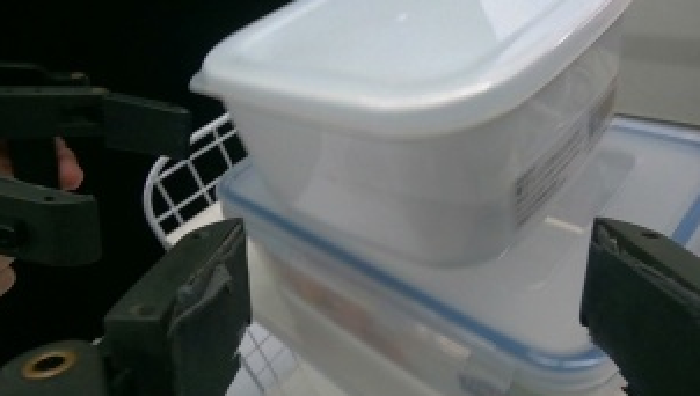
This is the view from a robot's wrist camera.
Pixel (x=684, y=320) is at a depth of 68 millimeters.
Measured from the camera, the farther of pixel (x=353, y=378) and pixel (x=59, y=392) is pixel (x=353, y=378).
Between pixel (x=552, y=255) and pixel (x=223, y=318), the one that comes first in depth is pixel (x=223, y=318).
Relative to the camera, pixel (x=117, y=17) sits at a depth of 1075 millimeters.
Relative to the camera, pixel (x=154, y=369) sits at a depth of 66 millimeters.
As the crow flies, pixel (x=684, y=320) to pixel (x=117, y=17) is 1200 millimeters.
